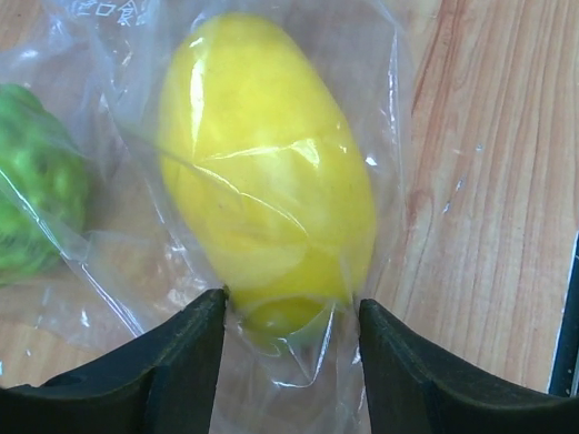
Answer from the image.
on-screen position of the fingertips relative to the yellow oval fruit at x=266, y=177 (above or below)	Below
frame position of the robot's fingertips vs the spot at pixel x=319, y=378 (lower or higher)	Higher
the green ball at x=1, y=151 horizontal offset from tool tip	Left 4.1 inches
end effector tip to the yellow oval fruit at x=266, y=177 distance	1.8 inches
